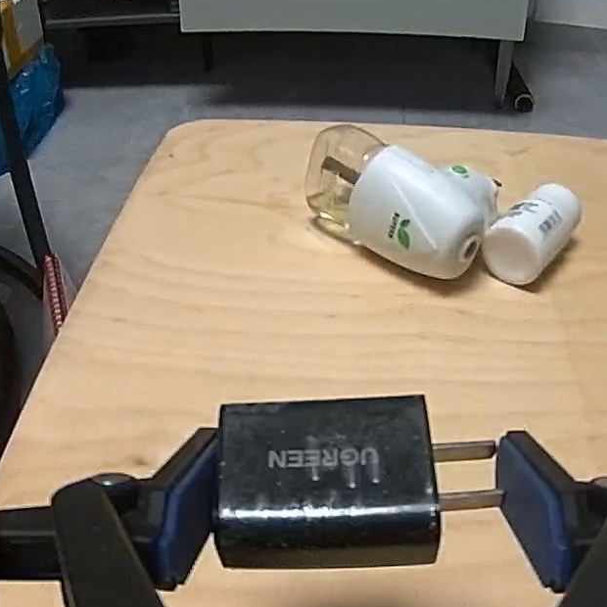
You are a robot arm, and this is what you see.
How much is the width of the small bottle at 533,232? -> 3.1 centimetres
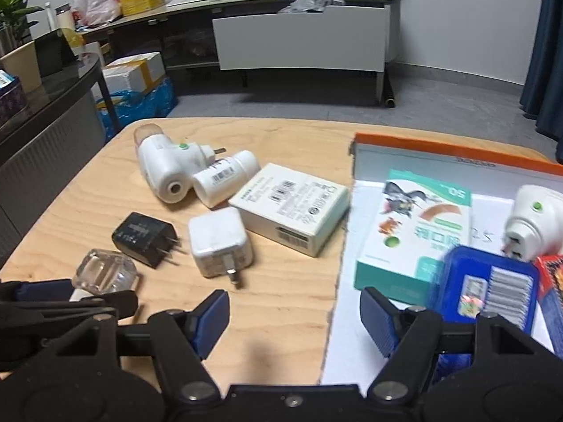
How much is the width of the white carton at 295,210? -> 7.9 centimetres
